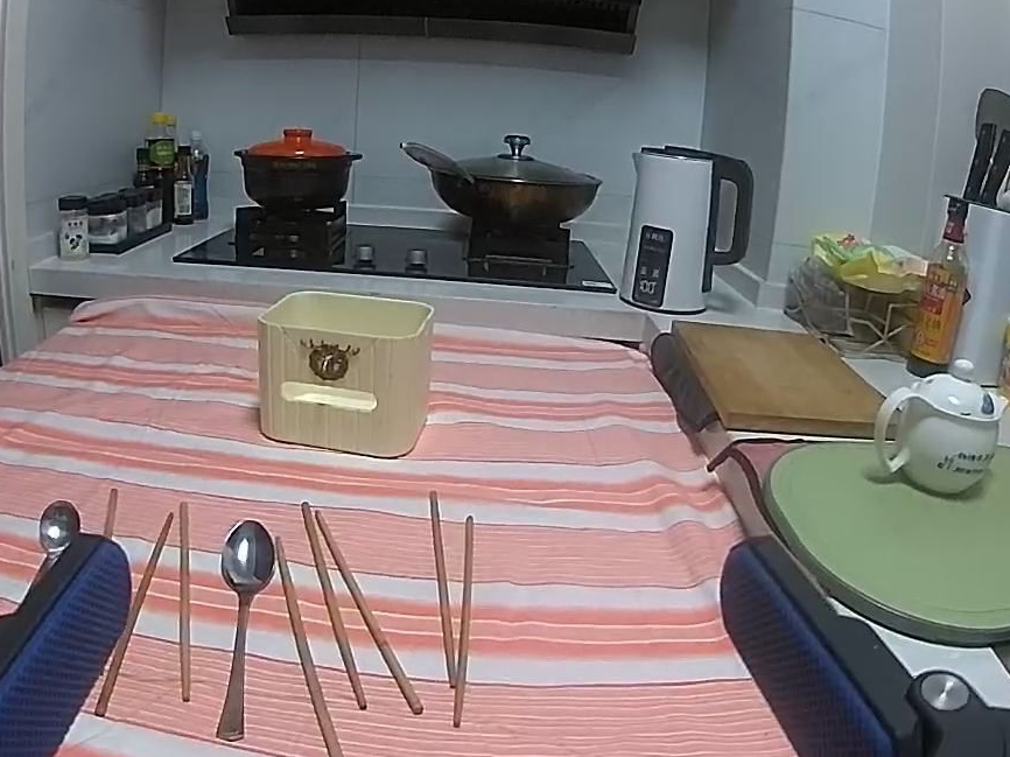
<question>Which side edge of the image is the white kettle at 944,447 close to, left or right? Return JSON.</question>
<answer>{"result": "right"}</answer>
<question>If the camera pans right, does the box at 341,357 leave the frame earlier or later than whatever is at the centre right now? Return JSON.</question>
<answer>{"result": "earlier"}</answer>
